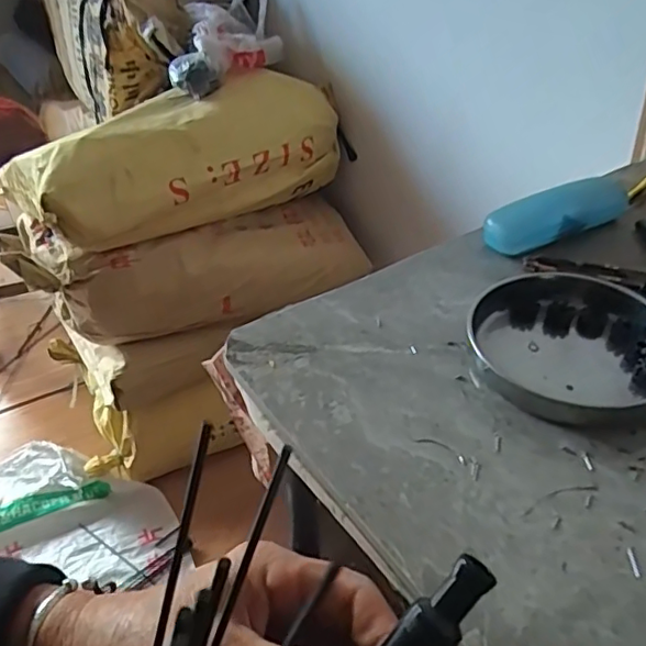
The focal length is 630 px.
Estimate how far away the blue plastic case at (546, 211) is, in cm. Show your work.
Endpoints: (484, 240), (624, 188)
Real size ≈ 14.0 cm
Size in pixels = √((624 - 484)² + (240 - 188)²) = 149 px
Depth = focal length × real size / size in pixels = 630 × 14.0 / 149 = 59.2 cm
